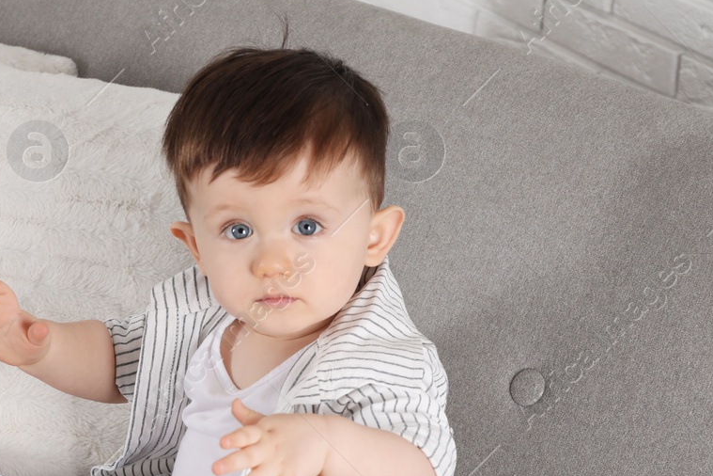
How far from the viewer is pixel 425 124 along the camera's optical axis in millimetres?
1283

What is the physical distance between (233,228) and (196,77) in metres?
0.14

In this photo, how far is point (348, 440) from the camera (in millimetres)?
878

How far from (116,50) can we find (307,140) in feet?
2.00

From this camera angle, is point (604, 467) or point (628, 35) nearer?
point (604, 467)

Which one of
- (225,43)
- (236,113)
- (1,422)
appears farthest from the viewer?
(225,43)

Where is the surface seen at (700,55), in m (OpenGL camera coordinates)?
(0.38, 0.20, -1.51)

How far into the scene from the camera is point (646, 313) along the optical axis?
3.74 ft

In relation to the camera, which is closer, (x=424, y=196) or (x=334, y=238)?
(x=334, y=238)

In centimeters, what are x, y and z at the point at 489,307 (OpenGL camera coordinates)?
(12, -6, -120)

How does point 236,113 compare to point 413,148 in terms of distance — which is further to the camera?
point 413,148

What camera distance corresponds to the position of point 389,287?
1.09 metres

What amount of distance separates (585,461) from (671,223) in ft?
0.72

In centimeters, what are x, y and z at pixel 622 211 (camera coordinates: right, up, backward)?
(23, 2, -117)

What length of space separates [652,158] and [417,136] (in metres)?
0.23

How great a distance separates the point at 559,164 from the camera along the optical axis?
121 centimetres

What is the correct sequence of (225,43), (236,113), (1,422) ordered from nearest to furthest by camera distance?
(236,113) → (1,422) → (225,43)

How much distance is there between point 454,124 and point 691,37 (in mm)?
391

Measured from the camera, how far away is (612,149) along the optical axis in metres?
1.20

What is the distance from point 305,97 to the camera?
100 cm

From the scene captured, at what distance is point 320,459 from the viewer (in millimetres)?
848

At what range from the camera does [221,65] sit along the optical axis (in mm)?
1047

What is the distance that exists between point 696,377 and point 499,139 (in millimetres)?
292
